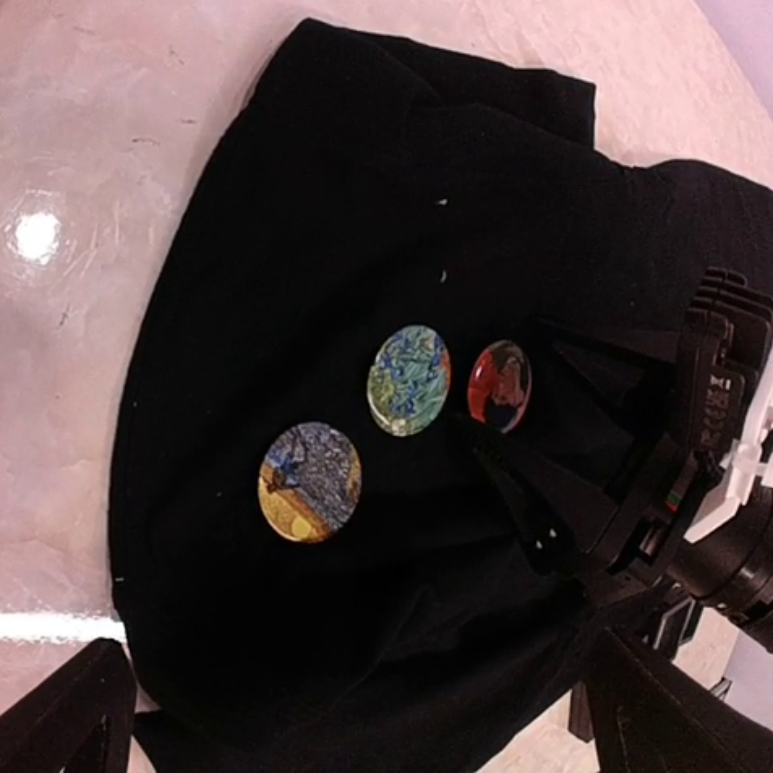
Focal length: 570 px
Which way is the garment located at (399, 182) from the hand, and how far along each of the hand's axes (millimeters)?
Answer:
right: 18mm, up: 69mm, forward: 145mm
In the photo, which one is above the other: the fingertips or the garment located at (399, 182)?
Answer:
the garment located at (399, 182)
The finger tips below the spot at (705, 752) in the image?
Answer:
no
